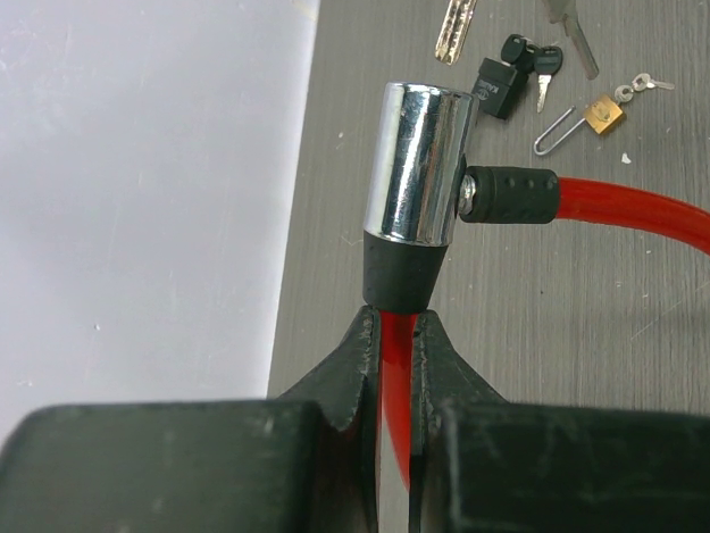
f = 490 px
The key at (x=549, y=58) sits, compared with the chrome cylinder, to the right in the photo.
Camera depth of the small brass padlock relative to the chrome cylinder: farther.
Distance to the camera of the chrome cylinder, compared with the key: closer.
Since the chrome cylinder won't move, the small brass padlock must go to the left in the image to meet it.
